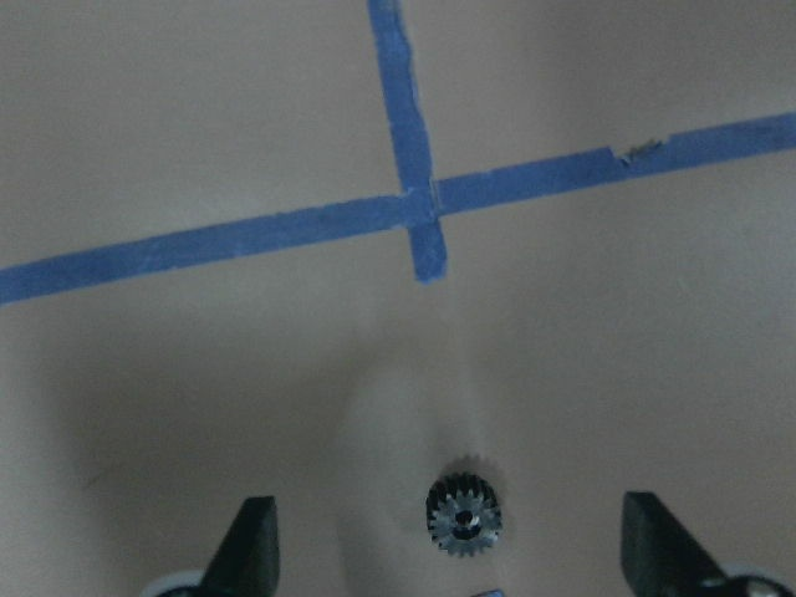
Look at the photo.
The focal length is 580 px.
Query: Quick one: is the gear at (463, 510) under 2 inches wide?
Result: Yes
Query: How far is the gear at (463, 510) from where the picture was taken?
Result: From the lens, the gear at (463, 510) is about 0.171 metres away.
